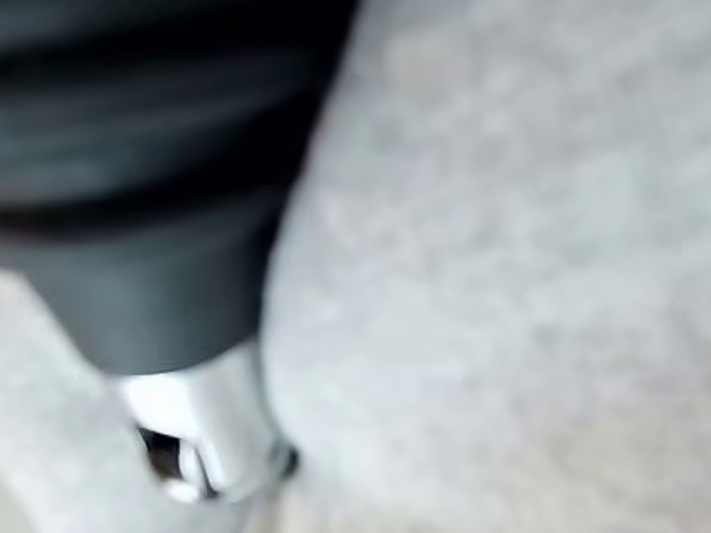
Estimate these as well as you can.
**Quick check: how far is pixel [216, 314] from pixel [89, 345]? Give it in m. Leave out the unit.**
0.019

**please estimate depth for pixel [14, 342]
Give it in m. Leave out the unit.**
0.082

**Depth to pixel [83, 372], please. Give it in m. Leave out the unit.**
0.081

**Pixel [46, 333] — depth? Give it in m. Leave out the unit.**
0.080

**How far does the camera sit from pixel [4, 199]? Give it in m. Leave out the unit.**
0.056

